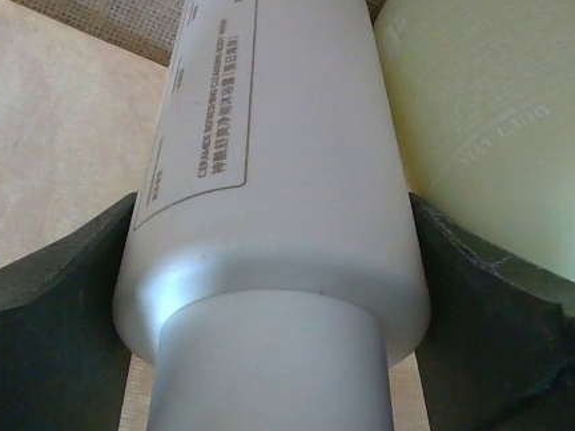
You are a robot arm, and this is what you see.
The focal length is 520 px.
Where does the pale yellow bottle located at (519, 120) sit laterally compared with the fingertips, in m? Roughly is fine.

Right by 0.06 m.

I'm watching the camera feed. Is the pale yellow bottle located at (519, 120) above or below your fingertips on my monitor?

Above.

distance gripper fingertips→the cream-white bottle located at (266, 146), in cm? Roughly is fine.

5 cm.

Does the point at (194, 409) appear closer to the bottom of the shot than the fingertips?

Yes.

